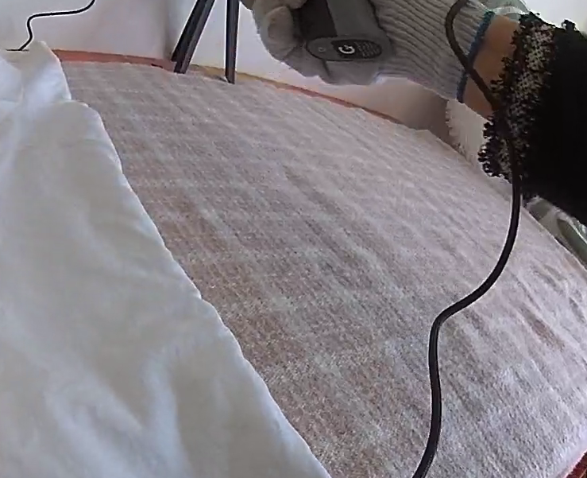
Report the point-to-point distance between the white garment seen at (1, 340) and the spot at pixel (137, 17). Report lengths in cm.

55.0 cm

What's the depth of the white garment seen at (1, 340) in this frame, in cm?

14.9 cm

What's the depth to the spot at pixel (336, 348), in cm?

22.5 cm

How far away from the viewer does the spot at pixel (284, 472) sit, in cm?

14.6 cm

What's the range from the camera to the spot at pixel (21, 174), in cm?

24.4 cm

Tell me which of the spot at pixel (259, 437) and the spot at pixel (137, 17) sits nearer to the lens.

the spot at pixel (259, 437)

What distance separates the spot at pixel (370, 464) from the camera, in cm?

17.4 cm

the spot at pixel (160, 254) further than 30 cm from cam
(yes/no)

no

